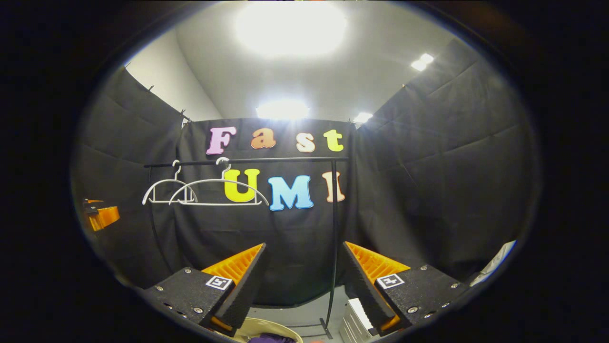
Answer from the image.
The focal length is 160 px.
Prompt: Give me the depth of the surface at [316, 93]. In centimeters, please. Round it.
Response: 253 cm

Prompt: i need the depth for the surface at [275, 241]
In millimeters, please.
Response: 1085 mm

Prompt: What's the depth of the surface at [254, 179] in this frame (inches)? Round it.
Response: 50 in

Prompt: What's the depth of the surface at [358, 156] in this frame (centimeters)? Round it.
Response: 141 cm

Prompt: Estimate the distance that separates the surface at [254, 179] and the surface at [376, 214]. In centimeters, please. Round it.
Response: 103 cm

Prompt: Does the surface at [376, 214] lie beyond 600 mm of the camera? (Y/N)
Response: Y

